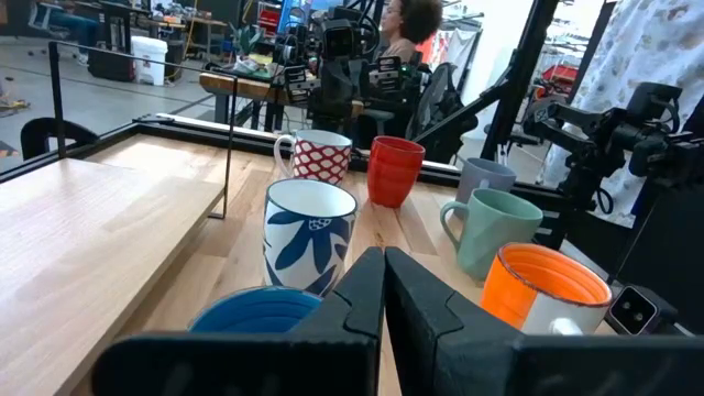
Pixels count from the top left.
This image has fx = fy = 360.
If the white handle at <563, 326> started tipping sideways toward the leaf-patterned mug at <323, 227>, which side of the white handle, left or right as the camera sees it, would need a brace?
(A) right
(B) left
B
If the orange mug at <546, 295> slid a bit rightward in the camera's view, would the room between it and the gripper become larger or smaller?
(A) smaller
(B) larger
B
Is the list [the leaf-patterned mug at <323, 227>, the white handle] already sorted by image x from largest to smallest, with x growing rightward?
(A) yes
(B) no
B
